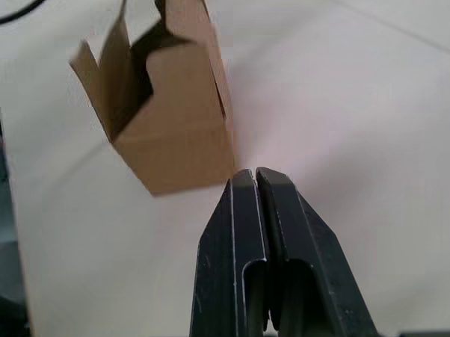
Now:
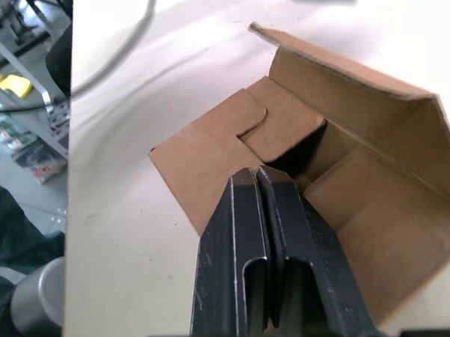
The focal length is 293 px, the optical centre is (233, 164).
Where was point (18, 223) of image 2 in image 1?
out of view
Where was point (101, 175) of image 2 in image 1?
[40, 149]
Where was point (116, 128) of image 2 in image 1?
[50, 112]
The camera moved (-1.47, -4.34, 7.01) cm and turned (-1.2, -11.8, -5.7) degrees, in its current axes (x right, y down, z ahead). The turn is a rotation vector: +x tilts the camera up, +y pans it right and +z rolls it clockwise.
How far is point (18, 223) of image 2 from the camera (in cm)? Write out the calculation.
Same point in image 1: out of view, so can't triangulate
Estimated depth ≈ 79.3 cm
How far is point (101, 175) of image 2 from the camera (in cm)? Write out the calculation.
Same point in image 1: (40, 149)
Lens distortion: small
Corrected for the turn = (40, 149) rotated by (1.2, 11.8, 5.7) degrees = (119, 130)
Disparity in y = 130 - 175 = -45 px
Pixels from centre = 130 - 164 = -34 px
Depth = (focal length × move down - pixels from centre × move ahead) / disparity = (293 × (-4.34) - (-34) × 7.01) / (-45) = (-1271.62 - (-238.34)) / (-45) = -1033.28 / (-45) = 23.0 cm
